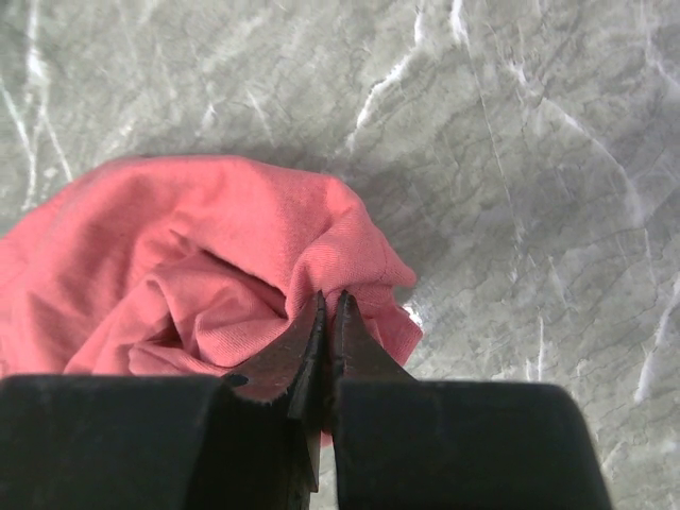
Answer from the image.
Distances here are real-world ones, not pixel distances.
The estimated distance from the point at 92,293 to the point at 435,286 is 0.165 meters.
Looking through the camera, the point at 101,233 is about 0.191 meters away.
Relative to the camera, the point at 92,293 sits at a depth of 0.200 meters.
